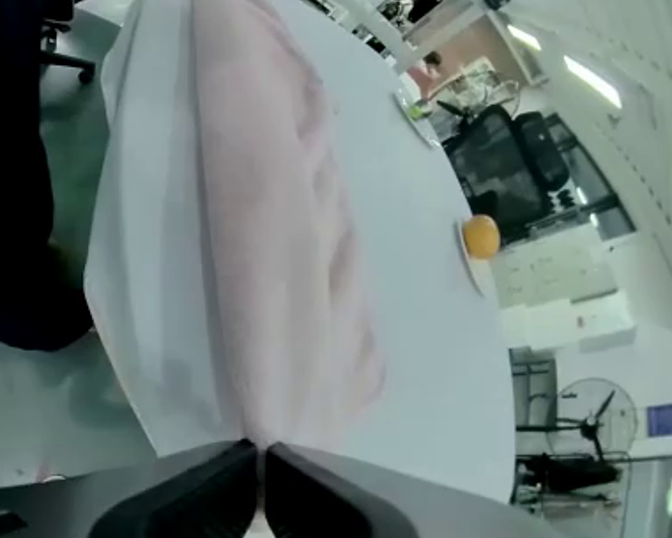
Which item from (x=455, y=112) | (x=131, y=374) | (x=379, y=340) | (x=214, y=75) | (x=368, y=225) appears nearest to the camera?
(x=131, y=374)

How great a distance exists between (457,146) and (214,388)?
1.323m

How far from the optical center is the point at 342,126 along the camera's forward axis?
0.304 metres

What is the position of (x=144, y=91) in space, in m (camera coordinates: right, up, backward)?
(-0.123, 0.133, -0.142)

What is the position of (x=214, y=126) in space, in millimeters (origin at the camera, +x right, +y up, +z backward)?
(-71, 93, -151)

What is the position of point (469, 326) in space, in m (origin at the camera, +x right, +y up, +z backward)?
(0.205, -0.080, -0.397)

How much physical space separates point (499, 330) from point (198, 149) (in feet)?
2.027

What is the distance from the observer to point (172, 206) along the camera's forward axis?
0.431 feet

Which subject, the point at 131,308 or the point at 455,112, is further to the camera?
the point at 455,112

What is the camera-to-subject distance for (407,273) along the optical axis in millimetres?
290

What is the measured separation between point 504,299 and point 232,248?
364.1 cm

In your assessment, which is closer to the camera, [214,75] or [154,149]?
[154,149]

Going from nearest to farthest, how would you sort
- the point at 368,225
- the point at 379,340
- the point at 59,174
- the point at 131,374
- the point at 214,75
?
the point at 131,374 < the point at 214,75 < the point at 379,340 < the point at 368,225 < the point at 59,174

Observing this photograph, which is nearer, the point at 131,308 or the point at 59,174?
the point at 131,308

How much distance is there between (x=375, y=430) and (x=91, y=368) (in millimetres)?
732

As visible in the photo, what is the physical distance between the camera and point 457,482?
10.52 inches

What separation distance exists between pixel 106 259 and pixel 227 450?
0.114m

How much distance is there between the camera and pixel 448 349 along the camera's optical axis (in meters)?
0.316

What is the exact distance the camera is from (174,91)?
0.522 feet

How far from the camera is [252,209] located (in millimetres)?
146

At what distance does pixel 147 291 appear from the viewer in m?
0.107

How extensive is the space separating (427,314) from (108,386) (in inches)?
29.72

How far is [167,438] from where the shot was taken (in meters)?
0.091
